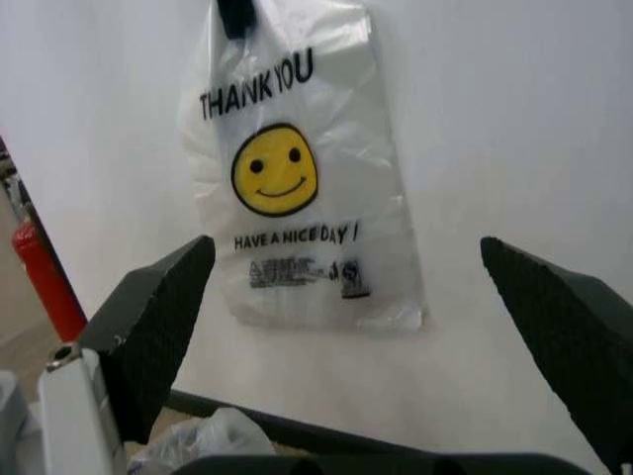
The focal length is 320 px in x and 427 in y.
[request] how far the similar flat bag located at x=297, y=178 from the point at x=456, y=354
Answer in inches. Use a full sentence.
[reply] The straight-line distance between the similar flat bag located at x=297, y=178 and the point at x=456, y=354 is 10.1 in.
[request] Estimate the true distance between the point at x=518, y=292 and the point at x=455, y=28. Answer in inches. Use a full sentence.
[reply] Between the point at x=518, y=292 and the point at x=455, y=28, the distance is 10.1 in.
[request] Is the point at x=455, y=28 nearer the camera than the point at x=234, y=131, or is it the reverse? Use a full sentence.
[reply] The point at x=455, y=28 and the point at x=234, y=131 differ in depth, and the closer of them is the point at x=455, y=28.
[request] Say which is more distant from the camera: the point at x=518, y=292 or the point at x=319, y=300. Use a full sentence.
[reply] Measured from the camera, the farther of the point at x=518, y=292 and the point at x=319, y=300 is the point at x=319, y=300.
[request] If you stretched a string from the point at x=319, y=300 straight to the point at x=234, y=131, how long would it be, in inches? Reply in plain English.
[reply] Straight-line distance, the point at x=319, y=300 to the point at x=234, y=131: 8.0 in.
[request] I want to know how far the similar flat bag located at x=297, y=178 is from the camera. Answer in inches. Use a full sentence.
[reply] From the lens, the similar flat bag located at x=297, y=178 is about 15.6 in away.
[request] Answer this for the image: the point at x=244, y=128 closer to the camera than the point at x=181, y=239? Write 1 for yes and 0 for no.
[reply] 1
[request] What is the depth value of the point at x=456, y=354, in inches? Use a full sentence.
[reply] The point at x=456, y=354 has a depth from the camera of 15.7 in.
